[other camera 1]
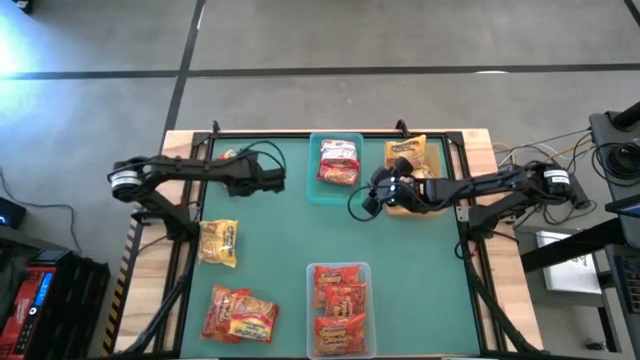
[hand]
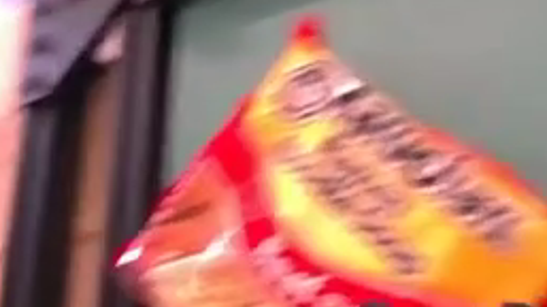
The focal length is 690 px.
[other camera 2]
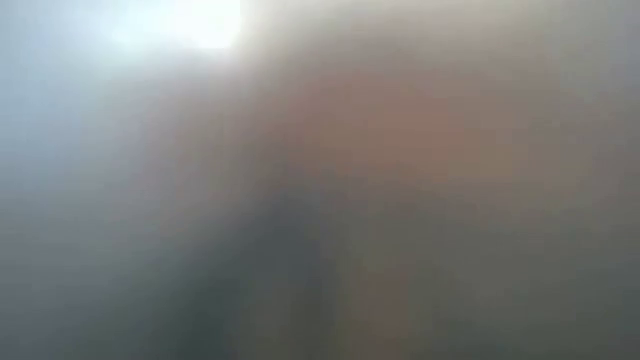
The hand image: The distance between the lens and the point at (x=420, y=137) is 20 cm.
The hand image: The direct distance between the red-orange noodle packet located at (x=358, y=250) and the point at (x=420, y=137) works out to 4 cm.
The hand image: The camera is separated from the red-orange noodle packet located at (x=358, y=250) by 20 cm.
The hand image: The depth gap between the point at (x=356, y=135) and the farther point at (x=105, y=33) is 10 cm.
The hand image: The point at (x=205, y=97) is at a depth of 29 cm.
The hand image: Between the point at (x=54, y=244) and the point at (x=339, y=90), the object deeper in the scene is the point at (x=54, y=244).
